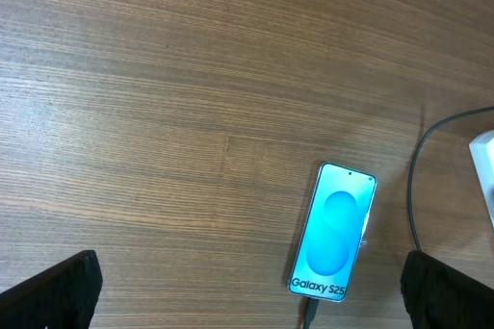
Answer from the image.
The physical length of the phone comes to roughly 14.5 cm.
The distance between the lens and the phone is 34.1 cm.
